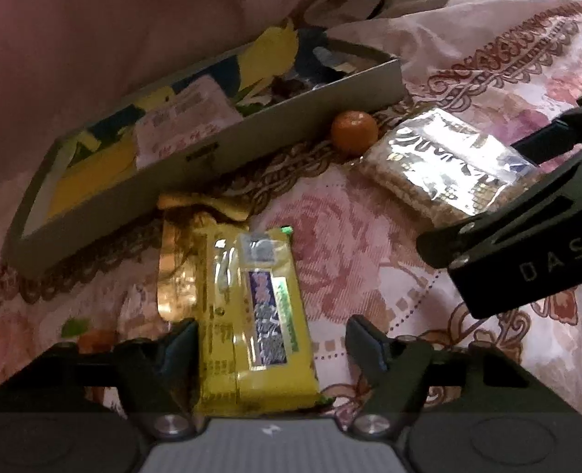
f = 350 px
Prompt: What's the depth to the small orange located at [354, 129] (centimetres)?
Response: 21.6 cm

Prompt: Give the depth of the crumpled gold wrapper located at [178, 272] relative to the camera. (Unit: centimetres)
Response: 17.0 cm

Prompt: How far into the scene is the yellow snack bar located at [257, 318], counting from the camera (centimetres)?
Response: 14.5 cm

